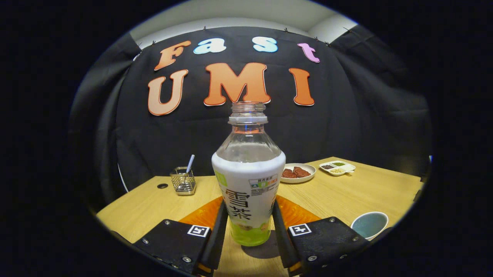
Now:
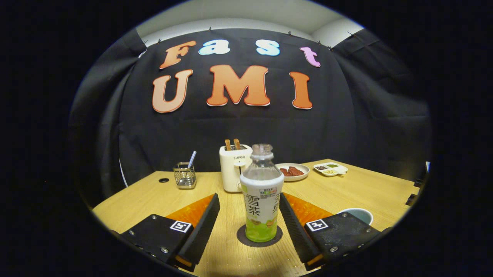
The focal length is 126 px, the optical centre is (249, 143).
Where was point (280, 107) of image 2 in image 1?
[281, 104]
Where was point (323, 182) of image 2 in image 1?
[331, 182]
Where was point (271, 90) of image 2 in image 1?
[271, 87]
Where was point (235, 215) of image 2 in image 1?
hidden
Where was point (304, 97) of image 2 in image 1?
[305, 94]
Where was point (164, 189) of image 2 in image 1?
[163, 195]
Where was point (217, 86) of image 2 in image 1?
[214, 85]
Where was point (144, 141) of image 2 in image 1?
[142, 146]
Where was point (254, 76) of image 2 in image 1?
[253, 73]
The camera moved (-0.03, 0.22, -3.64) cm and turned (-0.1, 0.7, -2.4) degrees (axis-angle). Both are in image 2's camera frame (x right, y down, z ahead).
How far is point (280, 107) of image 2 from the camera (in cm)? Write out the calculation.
Match in image 1: (281, 104)
Lens distortion: too large to triangulate
Estimated depth ≈ 68.0 cm
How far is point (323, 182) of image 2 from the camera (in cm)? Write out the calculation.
Match in image 1: (331, 182)
Lens distortion: too large to triangulate
Estimated depth ≈ 41.4 cm
